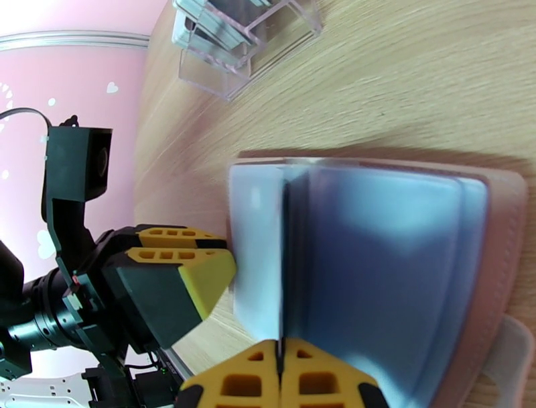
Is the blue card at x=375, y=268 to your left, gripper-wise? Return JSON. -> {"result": false}
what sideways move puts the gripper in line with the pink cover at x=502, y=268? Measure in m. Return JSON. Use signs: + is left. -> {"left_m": -0.064}
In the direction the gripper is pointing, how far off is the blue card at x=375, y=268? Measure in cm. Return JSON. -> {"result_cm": 1.5}
